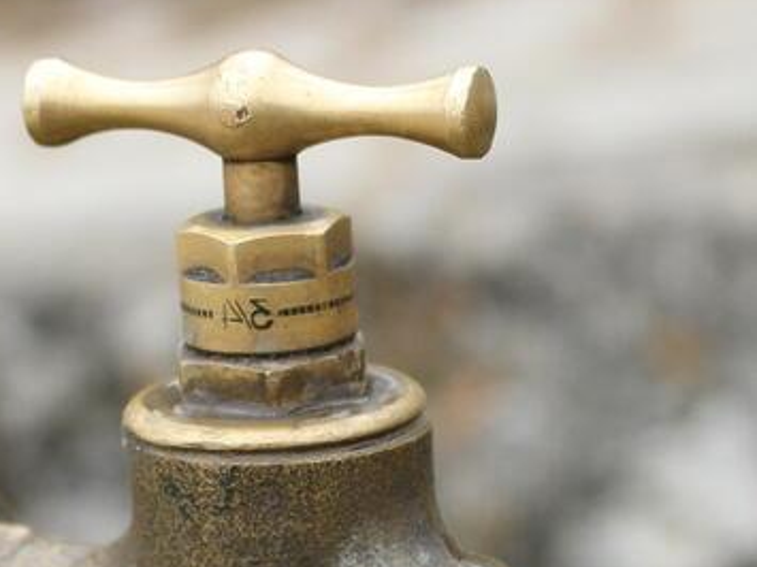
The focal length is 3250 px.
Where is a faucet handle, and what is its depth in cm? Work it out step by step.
Position in the image: (259, 109)
Endpoints: (24, 101), (493, 114)
Apparent span = √((493 - 24)² + (114 - 101)²) = 469 px
Physical span ≈ 6.4 cm
Distance = focal length × physical span / apparent span = 3250 × 6.4 / 469 = 44.3 cm
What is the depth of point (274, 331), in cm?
45.4
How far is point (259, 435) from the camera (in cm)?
45.1
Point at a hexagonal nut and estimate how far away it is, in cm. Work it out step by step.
Position in the image: (265, 248)
Endpoints: (178, 254), (350, 244)
Apparent span = √((350 - 178)² + (254 - 244)²) = 172 px
Physical span ≈ 2.4 cm
Distance = focal length × physical span / apparent span = 3250 × 2.4 / 172 = 45.3 cm
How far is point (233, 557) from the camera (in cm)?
45.9
